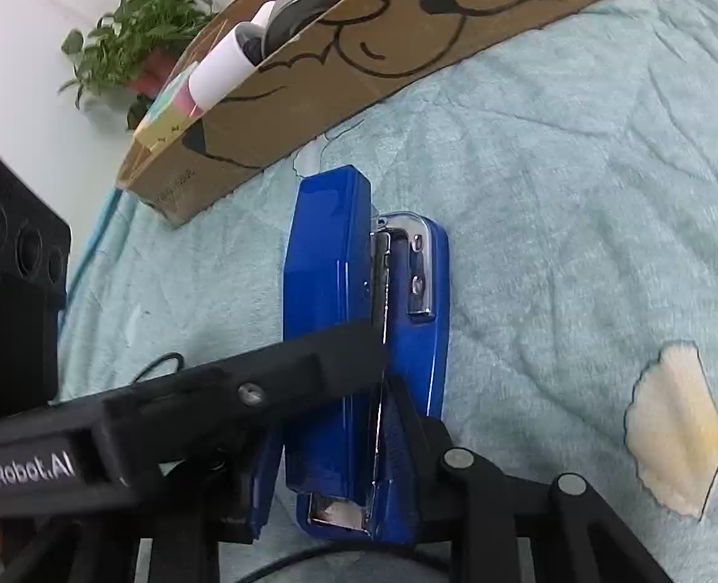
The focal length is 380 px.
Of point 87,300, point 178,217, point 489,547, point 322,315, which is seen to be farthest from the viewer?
point 87,300

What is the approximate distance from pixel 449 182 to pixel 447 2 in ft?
0.355

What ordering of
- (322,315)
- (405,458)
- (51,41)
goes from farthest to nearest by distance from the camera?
(51,41)
(322,315)
(405,458)

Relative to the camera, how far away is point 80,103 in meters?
0.762

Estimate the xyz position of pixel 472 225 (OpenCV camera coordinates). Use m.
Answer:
(0.047, -0.027, 0.151)

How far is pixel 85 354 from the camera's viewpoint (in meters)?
0.404

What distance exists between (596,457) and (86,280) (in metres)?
0.620

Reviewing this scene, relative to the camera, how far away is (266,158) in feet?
0.899

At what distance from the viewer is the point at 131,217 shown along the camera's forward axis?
0.503 metres

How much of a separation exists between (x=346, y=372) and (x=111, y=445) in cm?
5.4

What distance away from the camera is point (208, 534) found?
0.183ft

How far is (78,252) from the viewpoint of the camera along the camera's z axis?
0.749m

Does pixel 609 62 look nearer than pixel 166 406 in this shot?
No

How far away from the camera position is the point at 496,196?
149 millimetres

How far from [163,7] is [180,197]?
2.775 ft

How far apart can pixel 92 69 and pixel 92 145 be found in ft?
0.716

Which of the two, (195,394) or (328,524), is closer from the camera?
(195,394)

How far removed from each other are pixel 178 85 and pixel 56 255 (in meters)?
0.171

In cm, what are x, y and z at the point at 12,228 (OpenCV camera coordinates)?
(-12.4, -2.3, 9.3)

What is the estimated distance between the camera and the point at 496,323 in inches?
5.10

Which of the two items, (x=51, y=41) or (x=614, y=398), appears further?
(x=51, y=41)

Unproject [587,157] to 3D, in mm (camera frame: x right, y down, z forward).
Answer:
(93, -53, 127)

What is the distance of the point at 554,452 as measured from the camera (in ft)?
0.325
